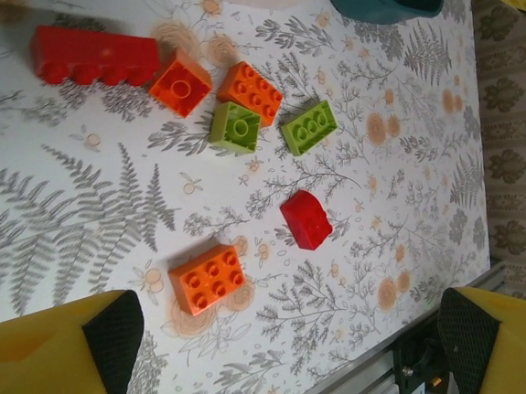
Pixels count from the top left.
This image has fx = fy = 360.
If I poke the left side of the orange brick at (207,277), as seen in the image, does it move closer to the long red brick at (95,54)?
No

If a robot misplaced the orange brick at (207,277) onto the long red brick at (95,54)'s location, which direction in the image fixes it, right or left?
Right

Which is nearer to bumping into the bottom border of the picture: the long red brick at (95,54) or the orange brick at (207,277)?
The orange brick

